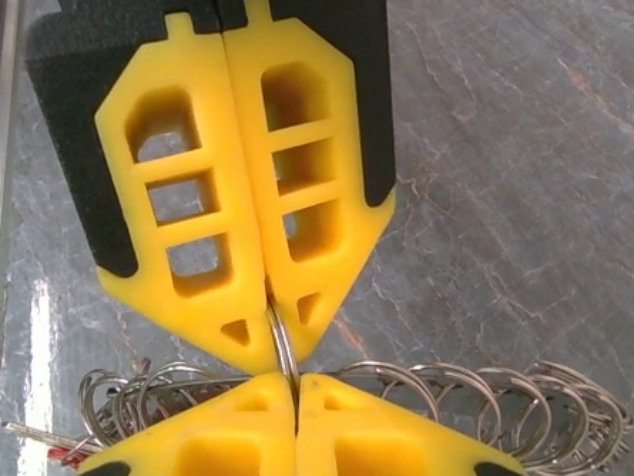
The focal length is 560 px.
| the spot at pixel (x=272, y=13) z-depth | 8.0 centimeters |
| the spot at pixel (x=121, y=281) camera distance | 8.9 centimeters |
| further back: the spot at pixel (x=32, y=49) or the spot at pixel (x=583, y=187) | the spot at pixel (x=583, y=187) |
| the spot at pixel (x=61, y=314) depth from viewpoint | 29.4 centimeters |
